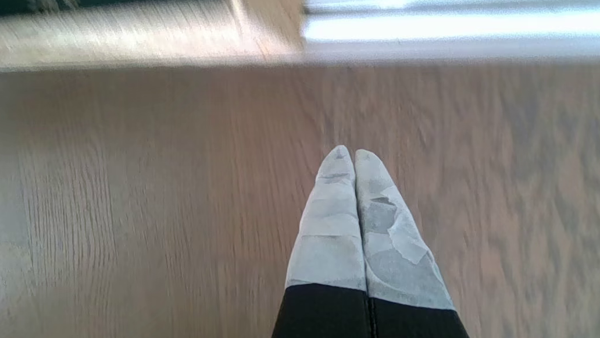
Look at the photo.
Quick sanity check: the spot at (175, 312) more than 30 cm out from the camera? yes
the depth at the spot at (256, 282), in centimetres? The depth of the spot at (256, 282) is 44.5 cm.
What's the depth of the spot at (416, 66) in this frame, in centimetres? The spot at (416, 66) appears at a camera distance of 36.8 cm.
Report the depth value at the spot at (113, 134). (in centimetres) The spot at (113, 134) appears at a camera distance of 45.9 cm.
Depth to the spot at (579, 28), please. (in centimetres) The distance between the lens and the spot at (579, 28) is 27.5 cm.
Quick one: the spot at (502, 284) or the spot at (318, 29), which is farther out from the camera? Out of the spot at (318, 29) and the spot at (502, 284), the one further from the camera is the spot at (502, 284).
